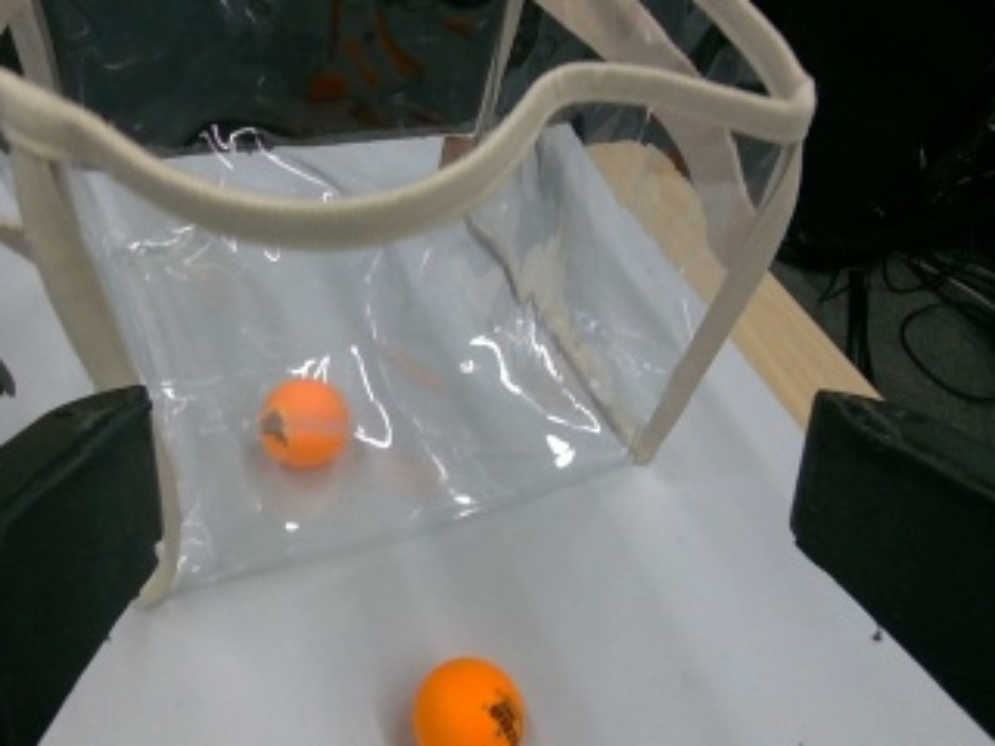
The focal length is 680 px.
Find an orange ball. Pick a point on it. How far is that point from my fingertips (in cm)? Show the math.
Where the fingertips would meet: pixel (471, 423), depth ≈ 11.2 cm
Orange ball: pixel (467, 700), depth ≈ 22.9 cm
Ahead = object depth − fingertip depth = 22.9 − 11.2 = 11.7 cm
Right of the fingertips ≈ 0.8 cm
Down from the fingertips ≈ 10.3 cm
Straight-line distance = √(ahead² + right² + down²) = √(11.7² + 0.8² + 10.3²) = 15.6 cm
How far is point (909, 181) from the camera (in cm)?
140.5
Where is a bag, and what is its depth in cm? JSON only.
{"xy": [436, 206], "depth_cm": 12.5}
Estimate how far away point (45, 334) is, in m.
0.335
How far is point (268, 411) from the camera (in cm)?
29.3
